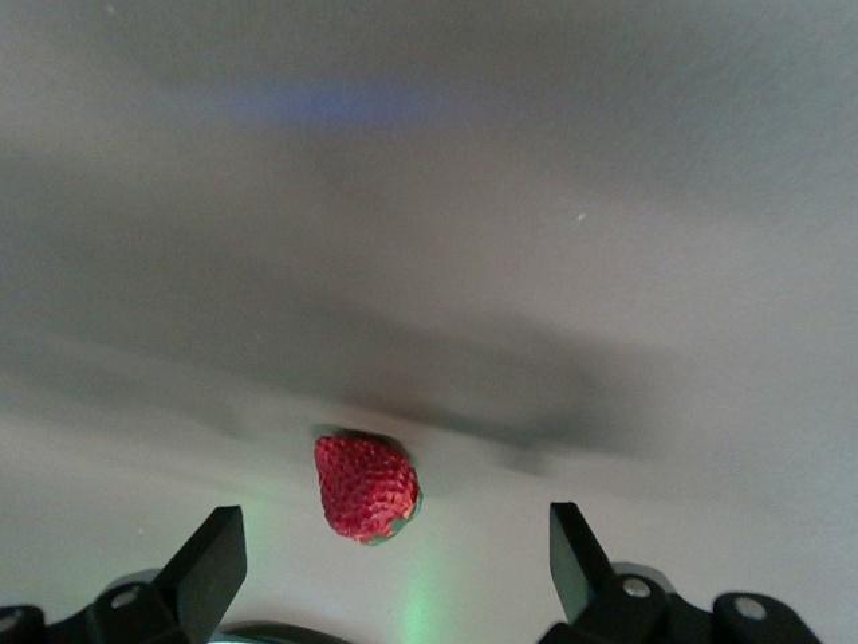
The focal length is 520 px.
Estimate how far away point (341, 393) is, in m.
0.162
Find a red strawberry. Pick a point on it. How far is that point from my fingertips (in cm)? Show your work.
Where the fingertips would meet: pixel (398, 513), depth ≈ 16.4 cm
Red strawberry: pixel (368, 479), depth ≈ 16.2 cm
Ahead = object depth − fingertip depth = 16.2 − 16.4 = -0.2 cm
Right of the fingertips ≈ -0.9 cm
Down from the fingertips ≈ -1.1 cm
Straight-line distance = √(ahead² + right² + down²) = √((-0.2)² + (-0.9)² + (-1.1)²) = 1.4 cm
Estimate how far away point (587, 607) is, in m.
0.098
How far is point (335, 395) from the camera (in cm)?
16.3
